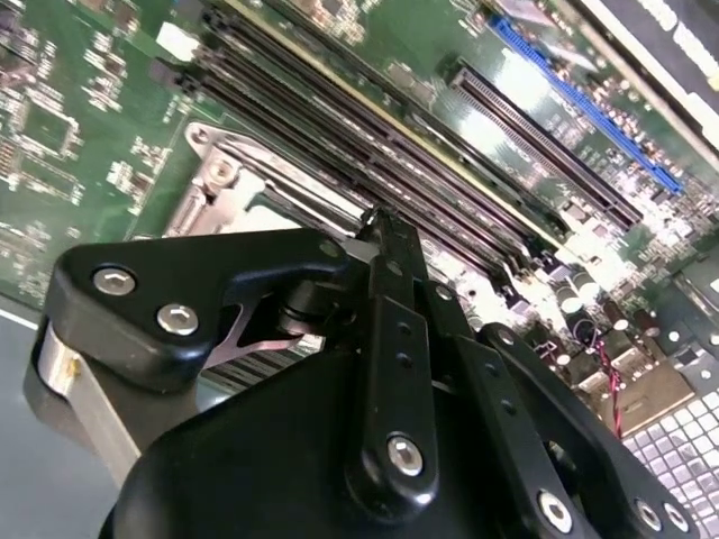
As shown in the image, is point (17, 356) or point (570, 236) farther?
point (17, 356)

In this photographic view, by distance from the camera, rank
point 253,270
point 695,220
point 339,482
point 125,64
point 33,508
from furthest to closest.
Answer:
point 33,508 > point 695,220 > point 125,64 > point 253,270 > point 339,482

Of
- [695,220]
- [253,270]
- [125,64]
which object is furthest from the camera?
[695,220]

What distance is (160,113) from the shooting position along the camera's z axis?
5.99 inches

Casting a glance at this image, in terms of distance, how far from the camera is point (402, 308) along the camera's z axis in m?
0.102

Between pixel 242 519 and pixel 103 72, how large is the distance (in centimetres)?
14.8

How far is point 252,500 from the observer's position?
0.056 metres

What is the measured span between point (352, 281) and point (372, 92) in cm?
5.5

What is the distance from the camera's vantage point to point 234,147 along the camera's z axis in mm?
156

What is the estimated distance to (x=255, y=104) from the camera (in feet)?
0.483

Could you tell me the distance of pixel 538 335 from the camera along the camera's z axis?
0.666 ft

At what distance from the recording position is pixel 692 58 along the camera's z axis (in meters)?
0.077

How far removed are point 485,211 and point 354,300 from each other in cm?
8.1

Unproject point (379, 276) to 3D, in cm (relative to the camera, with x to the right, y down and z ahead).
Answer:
(0.5, 0.3, 11.3)

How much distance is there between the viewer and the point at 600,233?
0.580 ft

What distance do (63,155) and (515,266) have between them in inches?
6.93

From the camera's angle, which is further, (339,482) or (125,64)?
(125,64)

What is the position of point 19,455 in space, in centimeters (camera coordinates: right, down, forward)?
(-19.8, 11.1, 25.7)

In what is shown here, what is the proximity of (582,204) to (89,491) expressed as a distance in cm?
32.3

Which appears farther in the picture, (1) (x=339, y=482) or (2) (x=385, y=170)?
(2) (x=385, y=170)

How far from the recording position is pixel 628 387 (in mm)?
202

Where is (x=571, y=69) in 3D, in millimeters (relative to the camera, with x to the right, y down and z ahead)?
(53, -49, 109)

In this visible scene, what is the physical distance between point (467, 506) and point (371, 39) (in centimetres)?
12.9
